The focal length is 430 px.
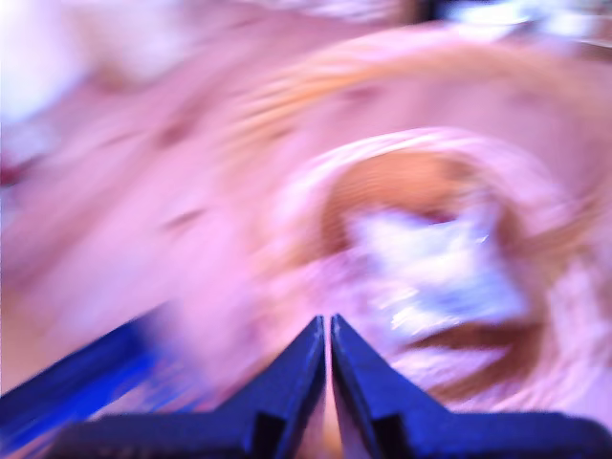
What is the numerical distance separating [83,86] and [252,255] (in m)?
0.405

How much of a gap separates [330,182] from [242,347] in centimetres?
16.0

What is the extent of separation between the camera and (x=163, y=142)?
0.524 m

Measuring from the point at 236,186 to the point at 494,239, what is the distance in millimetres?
263

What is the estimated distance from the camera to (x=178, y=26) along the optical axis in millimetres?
585

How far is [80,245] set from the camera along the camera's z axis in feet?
1.459

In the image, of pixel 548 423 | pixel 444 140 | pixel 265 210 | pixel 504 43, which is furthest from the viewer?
pixel 504 43

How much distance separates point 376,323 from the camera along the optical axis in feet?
1.116

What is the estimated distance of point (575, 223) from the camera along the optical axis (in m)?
0.395

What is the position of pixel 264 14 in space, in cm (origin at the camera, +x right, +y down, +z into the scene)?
(-7.5, -34.1, 67.5)

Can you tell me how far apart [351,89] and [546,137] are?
231mm

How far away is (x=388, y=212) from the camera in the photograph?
37.8cm

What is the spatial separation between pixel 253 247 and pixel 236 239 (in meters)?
0.021

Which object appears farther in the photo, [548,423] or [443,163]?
[443,163]

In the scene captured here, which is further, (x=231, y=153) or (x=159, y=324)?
(x=231, y=153)

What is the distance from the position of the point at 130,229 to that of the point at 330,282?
226 mm

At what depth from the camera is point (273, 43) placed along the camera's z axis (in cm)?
62.6

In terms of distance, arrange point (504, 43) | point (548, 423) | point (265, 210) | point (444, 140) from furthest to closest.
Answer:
point (504, 43), point (265, 210), point (444, 140), point (548, 423)

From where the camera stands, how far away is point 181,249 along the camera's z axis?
1.401 ft

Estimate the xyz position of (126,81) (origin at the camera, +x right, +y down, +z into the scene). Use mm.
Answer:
(-260, -214, 608)

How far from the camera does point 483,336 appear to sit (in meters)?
0.322

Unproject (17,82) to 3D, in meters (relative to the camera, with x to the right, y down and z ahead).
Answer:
(-0.379, -0.195, 0.556)
